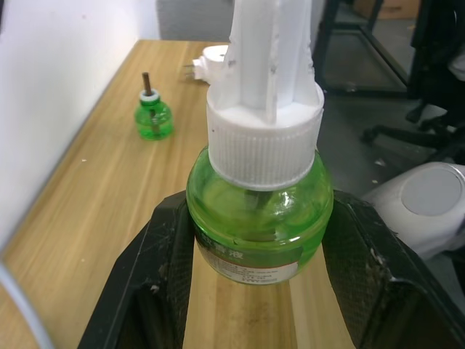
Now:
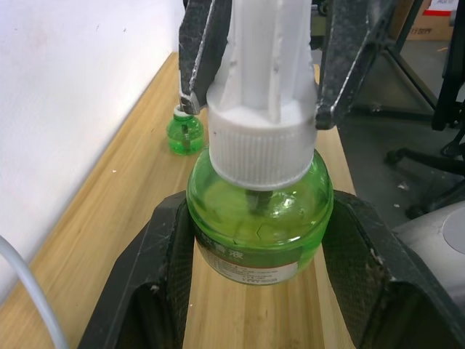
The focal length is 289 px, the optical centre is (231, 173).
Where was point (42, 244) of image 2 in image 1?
[14, 236]
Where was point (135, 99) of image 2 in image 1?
[102, 89]
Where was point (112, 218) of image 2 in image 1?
[83, 205]
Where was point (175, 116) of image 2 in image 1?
[142, 102]
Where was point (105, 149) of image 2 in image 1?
[74, 140]
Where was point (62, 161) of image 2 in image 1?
[28, 153]
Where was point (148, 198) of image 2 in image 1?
[119, 183]
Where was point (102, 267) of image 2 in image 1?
[76, 251]
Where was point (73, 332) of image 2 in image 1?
[49, 314]
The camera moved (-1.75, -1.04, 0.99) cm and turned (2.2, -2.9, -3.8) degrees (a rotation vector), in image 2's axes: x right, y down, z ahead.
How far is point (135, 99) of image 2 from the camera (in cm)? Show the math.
In image 1: (102, 89)
Lens distortion: small
With the camera's turn undone = (102, 89) rotated by (-2.2, 2.9, 3.8) degrees = (126, 95)
Shift in x = 126 - 135 = -9 px, too small to triangulate
Depth: about 43.6 cm
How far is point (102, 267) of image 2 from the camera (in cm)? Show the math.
In image 1: (76, 251)
Lens distortion: small
With the camera's turn undone = (76, 251) rotated by (-2.2, 2.9, 3.8) degrees = (88, 251)
Shift in y = 251 - 267 = -16 px
Pixels from centre = 251 - 173 = 78 px
Depth = (focal length * move down - pixels from centre * move ahead) / shift = (289 * (-1.04) - 78 * 0.99) / (-16) = (-300.56 - 77.22) / (-16) = -377.78 / (-16) = 23.6 cm
